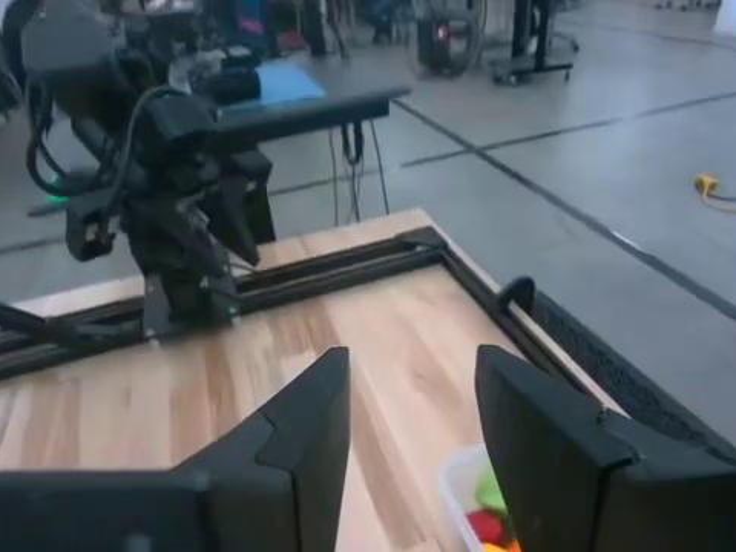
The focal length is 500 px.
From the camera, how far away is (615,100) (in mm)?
4011

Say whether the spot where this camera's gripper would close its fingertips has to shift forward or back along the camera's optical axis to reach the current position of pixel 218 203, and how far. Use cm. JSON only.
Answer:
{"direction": "forward", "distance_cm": 33.0}

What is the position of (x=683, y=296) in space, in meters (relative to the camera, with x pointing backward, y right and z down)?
(-1.990, 1.265, 0.084)

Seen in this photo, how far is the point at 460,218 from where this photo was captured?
2661 mm

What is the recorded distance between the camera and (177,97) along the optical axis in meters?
0.39

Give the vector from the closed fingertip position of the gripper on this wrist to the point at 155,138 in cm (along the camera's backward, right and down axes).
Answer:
(-28.0, -17.6, -12.7)

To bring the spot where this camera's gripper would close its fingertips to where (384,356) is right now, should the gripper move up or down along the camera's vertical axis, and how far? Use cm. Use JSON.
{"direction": "down", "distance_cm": 7.7}

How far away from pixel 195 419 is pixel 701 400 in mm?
1625

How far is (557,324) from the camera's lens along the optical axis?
102.3 centimetres

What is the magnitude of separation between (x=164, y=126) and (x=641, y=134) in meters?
3.76

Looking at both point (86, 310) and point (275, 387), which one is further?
point (86, 310)

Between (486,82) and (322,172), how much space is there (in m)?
2.44

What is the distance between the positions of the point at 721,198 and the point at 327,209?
2.11 metres

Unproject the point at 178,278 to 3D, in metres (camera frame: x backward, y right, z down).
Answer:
(-0.630, -0.240, 0.003)

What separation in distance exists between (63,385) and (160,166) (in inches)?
14.08

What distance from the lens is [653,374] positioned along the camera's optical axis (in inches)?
65.60

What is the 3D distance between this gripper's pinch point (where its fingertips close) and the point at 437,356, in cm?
49.5

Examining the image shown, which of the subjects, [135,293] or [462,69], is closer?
[135,293]

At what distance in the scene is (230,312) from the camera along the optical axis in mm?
659

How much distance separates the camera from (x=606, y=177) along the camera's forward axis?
115.86 inches

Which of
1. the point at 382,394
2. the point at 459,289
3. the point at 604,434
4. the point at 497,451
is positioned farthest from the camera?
the point at 459,289

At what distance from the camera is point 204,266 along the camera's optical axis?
0.41m

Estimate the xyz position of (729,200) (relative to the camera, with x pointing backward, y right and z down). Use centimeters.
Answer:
(-259.8, 189.4, -39.8)

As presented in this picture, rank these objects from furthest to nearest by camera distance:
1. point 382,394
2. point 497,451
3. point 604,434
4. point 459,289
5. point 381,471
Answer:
point 459,289 > point 382,394 > point 381,471 > point 497,451 > point 604,434

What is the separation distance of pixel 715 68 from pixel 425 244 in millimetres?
5109

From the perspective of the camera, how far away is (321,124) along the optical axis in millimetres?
1047

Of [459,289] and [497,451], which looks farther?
[459,289]
